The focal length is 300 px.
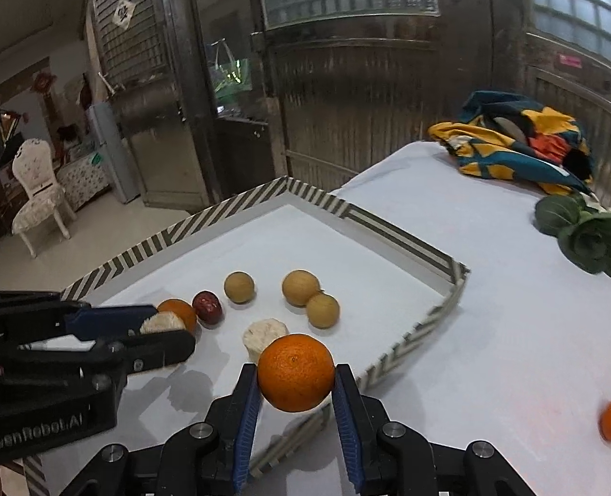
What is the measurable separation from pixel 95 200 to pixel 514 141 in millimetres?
3503

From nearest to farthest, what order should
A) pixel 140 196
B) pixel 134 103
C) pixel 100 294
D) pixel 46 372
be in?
pixel 46 372
pixel 100 294
pixel 134 103
pixel 140 196

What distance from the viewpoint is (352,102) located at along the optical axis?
31.55 inches

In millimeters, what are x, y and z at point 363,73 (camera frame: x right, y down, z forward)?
(162, -488, 714)

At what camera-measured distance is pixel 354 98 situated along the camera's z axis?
790mm

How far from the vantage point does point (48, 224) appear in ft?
7.957

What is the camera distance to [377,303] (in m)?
0.219

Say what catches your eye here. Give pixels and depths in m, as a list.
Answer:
- orange [295,372]: 0.102 m
- counter [505,342]: 0.181 m

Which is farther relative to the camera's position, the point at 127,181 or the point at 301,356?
the point at 127,181

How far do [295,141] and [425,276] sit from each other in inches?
38.21

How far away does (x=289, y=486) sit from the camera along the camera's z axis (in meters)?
0.120

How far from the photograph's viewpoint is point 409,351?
17.1 centimetres

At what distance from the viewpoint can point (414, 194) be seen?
36.4cm

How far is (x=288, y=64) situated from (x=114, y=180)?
207.1cm

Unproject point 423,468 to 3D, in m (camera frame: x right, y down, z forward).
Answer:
(0.030, 0.052, 0.054)

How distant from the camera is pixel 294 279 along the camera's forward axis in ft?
0.710

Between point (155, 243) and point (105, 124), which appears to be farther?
point (105, 124)

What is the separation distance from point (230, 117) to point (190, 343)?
5.668 ft
